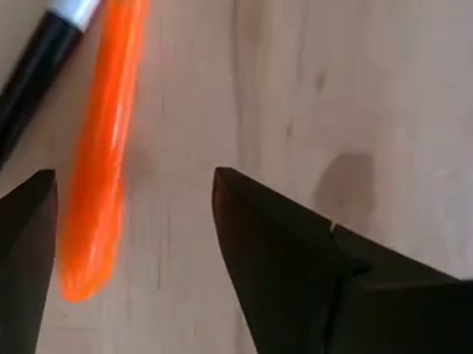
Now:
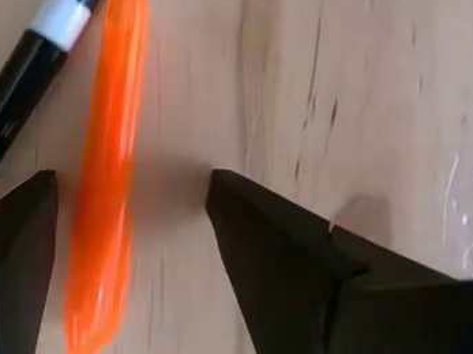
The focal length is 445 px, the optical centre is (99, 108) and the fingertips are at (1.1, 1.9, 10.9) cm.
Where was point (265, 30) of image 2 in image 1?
[257, 7]
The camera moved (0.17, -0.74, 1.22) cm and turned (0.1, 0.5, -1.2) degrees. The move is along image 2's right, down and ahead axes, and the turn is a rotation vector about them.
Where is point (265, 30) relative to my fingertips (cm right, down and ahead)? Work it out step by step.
Same point in image 1: (257, 7)
Lens distortion: small
Corrected for the turn = (257, 7) rotated by (-0.1, -0.5, 1.2) degrees = (255, 11)
Disparity in y = 11 − 30 = -19 px
Pixels from centre = 11 − 108 = -97 px
Depth = (focal length × move down − pixels from centre × move ahead) / disparity = (445 × (-0.74) − (-97) × 1.22) / (-19) = (-329.3 − (-118.34)) / (-19) = -210.96 / (-19) = 11.1 cm
Right of the camera = (x − centre x) × depth / focal length = (265 − 99) × 11.1 / 445 = 4.1 cm
Down from the camera = (y − centre y) × depth / focal length = (30 − 108) × 11.1 / 445 = -1.9 cm
From the fingertips = (right, down, depth) − fingertips = (4.1, -1.9, 11.1) − (1.1, 1.9, 10.9) = (3.0, -3.8, 0.2) cm
Between the fingers? no
